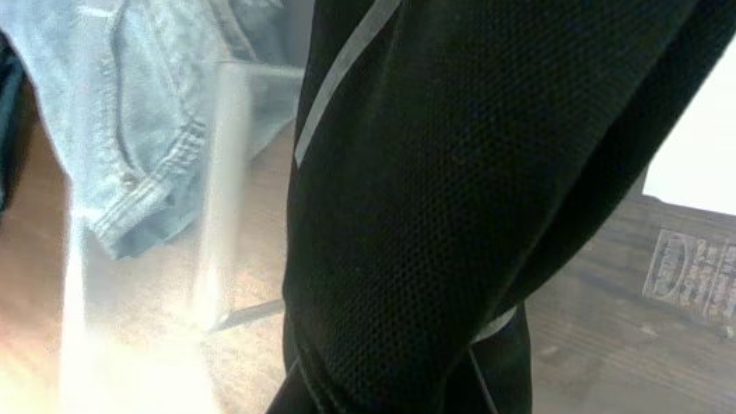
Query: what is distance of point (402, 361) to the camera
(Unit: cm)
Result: Roughly 6.1 centimeters
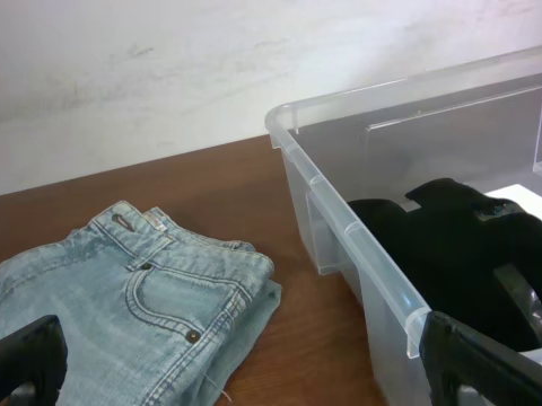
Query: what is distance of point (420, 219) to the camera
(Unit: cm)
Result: Roughly 29.3 centimeters
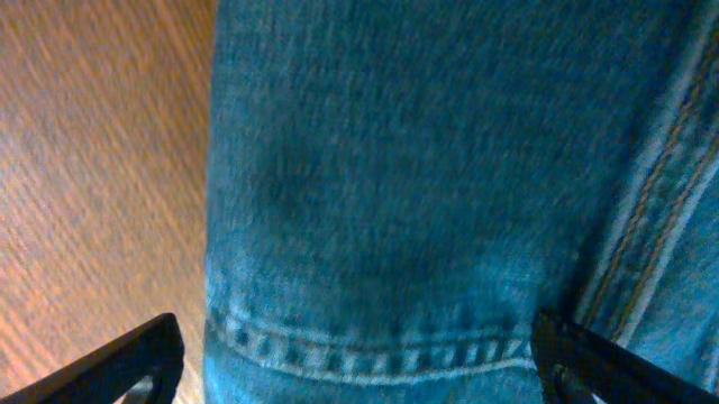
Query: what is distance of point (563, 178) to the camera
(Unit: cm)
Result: Roughly 8.6 centimeters
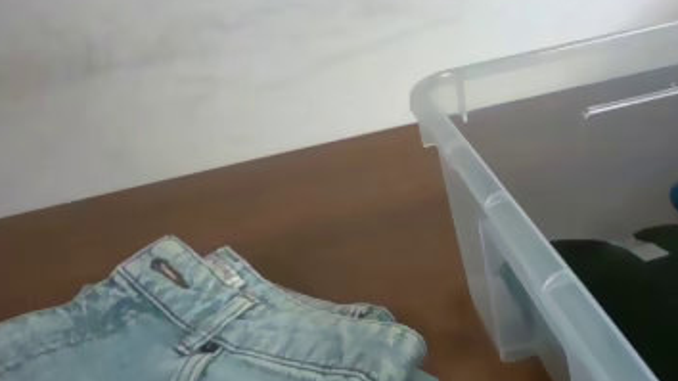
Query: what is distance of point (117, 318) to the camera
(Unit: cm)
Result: Roughly 35.4 centimeters
